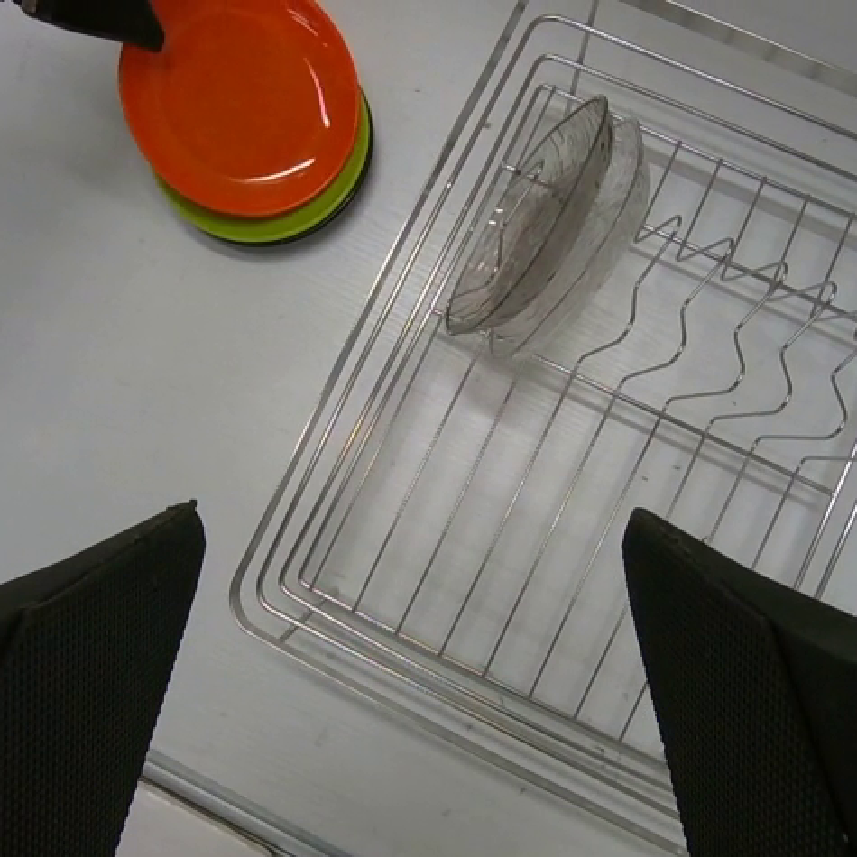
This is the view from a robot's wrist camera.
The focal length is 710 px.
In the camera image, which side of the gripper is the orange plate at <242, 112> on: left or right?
Left
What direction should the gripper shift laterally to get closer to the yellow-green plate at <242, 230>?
Left
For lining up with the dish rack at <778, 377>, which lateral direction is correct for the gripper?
Right
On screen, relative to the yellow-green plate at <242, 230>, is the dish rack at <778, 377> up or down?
Down
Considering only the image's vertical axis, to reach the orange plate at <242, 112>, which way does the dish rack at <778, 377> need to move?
Up
